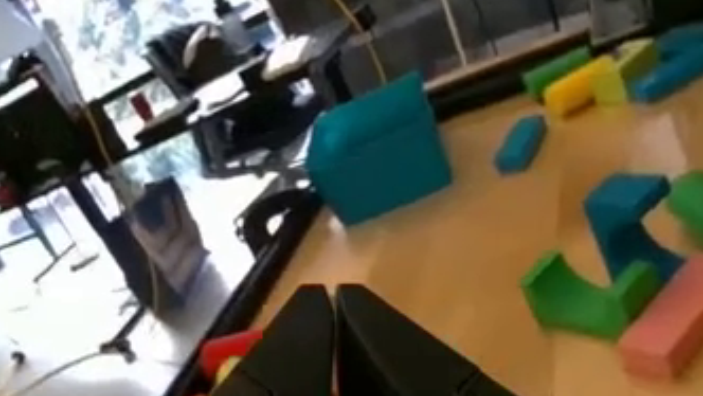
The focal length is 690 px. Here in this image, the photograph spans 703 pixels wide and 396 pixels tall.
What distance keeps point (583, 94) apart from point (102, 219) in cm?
266.6

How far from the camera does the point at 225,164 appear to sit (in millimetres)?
3215

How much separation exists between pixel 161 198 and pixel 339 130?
98.21 inches

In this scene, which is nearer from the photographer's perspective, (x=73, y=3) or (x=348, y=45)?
(x=348, y=45)

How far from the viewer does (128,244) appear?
2.97 meters

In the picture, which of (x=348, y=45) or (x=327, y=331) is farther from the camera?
(x=348, y=45)

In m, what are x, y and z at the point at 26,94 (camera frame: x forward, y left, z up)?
(2.317, 1.165, 0.373)

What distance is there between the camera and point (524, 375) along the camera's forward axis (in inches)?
14.52

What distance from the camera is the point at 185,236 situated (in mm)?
3186

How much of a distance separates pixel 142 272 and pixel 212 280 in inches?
12.56

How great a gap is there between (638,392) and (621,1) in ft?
1.89

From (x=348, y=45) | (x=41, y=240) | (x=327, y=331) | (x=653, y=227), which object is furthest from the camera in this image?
(x=41, y=240)

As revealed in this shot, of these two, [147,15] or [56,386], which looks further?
[147,15]

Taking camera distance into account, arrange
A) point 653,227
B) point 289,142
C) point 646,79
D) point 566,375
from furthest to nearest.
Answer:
1. point 289,142
2. point 646,79
3. point 653,227
4. point 566,375

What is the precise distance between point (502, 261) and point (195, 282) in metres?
2.81

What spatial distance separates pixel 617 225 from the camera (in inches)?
14.39

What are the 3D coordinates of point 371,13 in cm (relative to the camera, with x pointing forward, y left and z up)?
(271.8, -6.7, 71.8)

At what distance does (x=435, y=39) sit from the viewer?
347.8 centimetres

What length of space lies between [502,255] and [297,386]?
424mm

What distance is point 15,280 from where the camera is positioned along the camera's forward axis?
4.48 metres

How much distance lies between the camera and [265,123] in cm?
309.6

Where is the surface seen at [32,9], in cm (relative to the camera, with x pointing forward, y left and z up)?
(384.3, 189.2, 112.3)

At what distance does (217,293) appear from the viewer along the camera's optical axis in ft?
9.68
